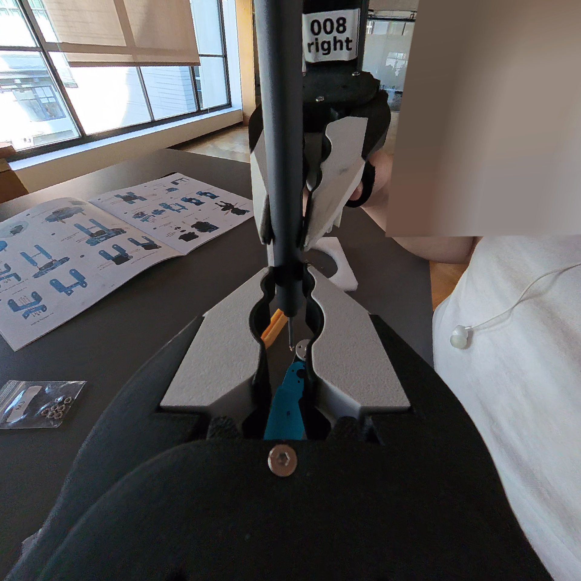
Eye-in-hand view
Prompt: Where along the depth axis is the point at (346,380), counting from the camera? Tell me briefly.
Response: Looking through the camera, the point at (346,380) is about 0.071 m away.

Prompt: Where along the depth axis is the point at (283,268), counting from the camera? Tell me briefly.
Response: Looking through the camera, the point at (283,268) is about 0.132 m away.

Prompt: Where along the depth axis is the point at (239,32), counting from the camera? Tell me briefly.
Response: Looking through the camera, the point at (239,32) is about 4.617 m away.

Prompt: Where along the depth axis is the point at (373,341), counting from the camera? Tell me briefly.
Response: Looking through the camera, the point at (373,341) is about 0.083 m away.

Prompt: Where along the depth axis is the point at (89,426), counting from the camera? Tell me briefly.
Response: Looking through the camera, the point at (89,426) is about 0.199 m away.

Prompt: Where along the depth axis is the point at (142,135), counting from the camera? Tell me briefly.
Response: Looking through the camera, the point at (142,135) is about 3.439 m away.

